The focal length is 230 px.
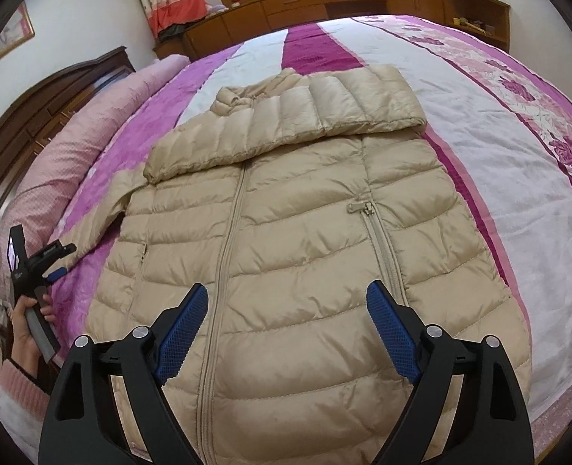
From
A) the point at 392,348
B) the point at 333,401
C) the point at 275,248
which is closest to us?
the point at 392,348

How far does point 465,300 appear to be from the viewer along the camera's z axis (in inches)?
4.44

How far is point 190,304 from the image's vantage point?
0.096 metres

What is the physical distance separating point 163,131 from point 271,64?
349mm

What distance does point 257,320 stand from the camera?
0.148 m

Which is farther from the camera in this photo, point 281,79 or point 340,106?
point 281,79

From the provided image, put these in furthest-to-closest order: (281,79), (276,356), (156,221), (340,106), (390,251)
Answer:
1. (281,79)
2. (156,221)
3. (340,106)
4. (390,251)
5. (276,356)

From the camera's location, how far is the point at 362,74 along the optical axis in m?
0.252

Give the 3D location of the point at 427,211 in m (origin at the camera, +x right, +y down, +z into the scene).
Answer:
(0.115, -0.016, 0.162)

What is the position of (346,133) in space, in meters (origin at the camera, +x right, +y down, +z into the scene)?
(0.064, -0.105, 0.223)

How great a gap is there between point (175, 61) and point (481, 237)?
1705 millimetres

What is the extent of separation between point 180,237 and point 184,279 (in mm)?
54

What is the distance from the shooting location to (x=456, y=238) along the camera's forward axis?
142mm

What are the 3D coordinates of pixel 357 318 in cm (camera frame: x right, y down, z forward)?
(4.5, 5.4, 13.3)

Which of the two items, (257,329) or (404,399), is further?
(257,329)

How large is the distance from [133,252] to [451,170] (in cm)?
38.3

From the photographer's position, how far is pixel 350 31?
2.007 feet

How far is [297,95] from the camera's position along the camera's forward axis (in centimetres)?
28.1

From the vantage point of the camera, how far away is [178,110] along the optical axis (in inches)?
21.56

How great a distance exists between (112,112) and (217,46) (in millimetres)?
1506

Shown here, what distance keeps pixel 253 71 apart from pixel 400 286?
65.0 cm

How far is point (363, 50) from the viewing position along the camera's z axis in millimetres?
430

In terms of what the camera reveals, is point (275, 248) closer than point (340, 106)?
Yes
